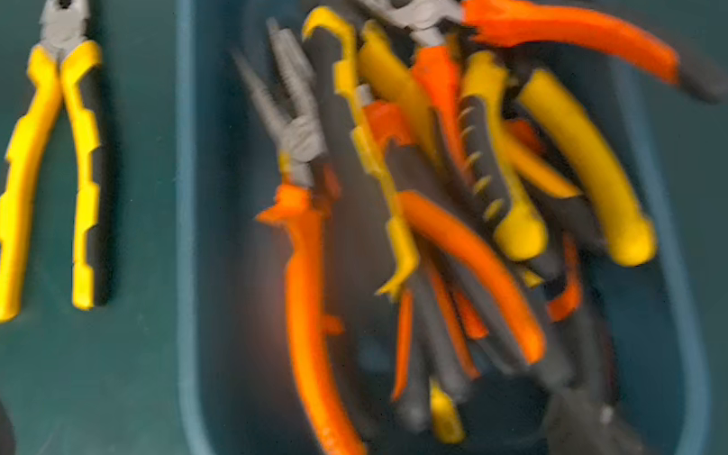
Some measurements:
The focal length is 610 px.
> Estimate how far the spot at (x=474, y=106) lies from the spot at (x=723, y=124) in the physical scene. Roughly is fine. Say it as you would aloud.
One hundred forty-five millimetres.
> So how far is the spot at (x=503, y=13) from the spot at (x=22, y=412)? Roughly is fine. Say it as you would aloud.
Two hundred fifty-nine millimetres.
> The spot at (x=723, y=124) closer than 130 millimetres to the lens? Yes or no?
No.
